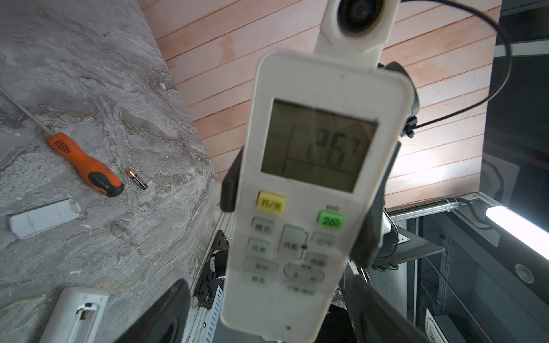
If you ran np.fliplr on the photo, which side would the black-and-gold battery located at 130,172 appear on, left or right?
right

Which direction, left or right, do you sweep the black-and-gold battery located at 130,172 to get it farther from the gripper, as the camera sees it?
left

